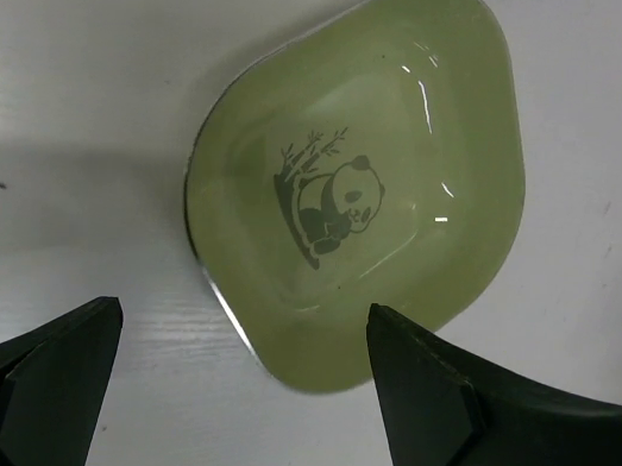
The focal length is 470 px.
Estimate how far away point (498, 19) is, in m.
0.215
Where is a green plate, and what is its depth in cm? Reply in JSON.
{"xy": [356, 178], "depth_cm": 20.9}
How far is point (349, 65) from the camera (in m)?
0.181
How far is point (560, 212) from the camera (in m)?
0.282
